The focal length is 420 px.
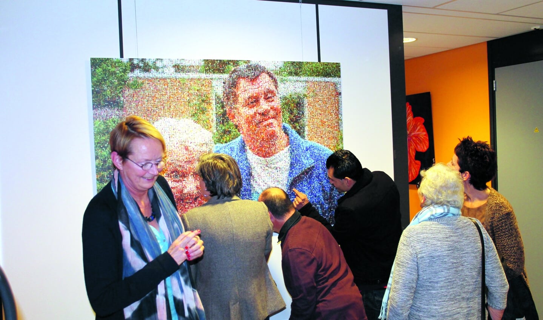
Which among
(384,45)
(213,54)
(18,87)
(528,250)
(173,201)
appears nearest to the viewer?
(173,201)

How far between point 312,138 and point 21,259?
1.90m

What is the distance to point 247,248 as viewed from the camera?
201 cm

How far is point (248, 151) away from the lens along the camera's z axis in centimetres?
277

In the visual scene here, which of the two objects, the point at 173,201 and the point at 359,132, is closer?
the point at 173,201

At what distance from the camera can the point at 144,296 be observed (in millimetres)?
1558

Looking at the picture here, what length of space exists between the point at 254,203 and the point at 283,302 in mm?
553

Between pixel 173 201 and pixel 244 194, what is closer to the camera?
pixel 173 201

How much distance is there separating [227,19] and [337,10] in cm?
85

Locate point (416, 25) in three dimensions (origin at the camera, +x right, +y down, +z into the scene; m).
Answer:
(1.36, -1.26, 3.95)

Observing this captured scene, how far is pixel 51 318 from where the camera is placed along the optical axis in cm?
237

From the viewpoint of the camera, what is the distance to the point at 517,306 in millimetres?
2387

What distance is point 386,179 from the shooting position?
2670mm

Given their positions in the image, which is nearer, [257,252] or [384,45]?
[257,252]

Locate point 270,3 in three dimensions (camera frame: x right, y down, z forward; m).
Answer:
(-0.01, -1.07, 2.88)

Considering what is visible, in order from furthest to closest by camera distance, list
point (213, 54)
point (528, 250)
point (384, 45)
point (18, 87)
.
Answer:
point (528, 250) → point (384, 45) → point (213, 54) → point (18, 87)

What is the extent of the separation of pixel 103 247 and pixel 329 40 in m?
2.21

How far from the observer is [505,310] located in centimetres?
240

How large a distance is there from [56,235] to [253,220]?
1186 mm

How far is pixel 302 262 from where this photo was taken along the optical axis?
1993mm

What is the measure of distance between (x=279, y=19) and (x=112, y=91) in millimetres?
1224

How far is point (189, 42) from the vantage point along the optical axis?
2684 mm

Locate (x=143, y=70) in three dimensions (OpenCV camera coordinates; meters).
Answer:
(-0.76, -0.53, 2.49)
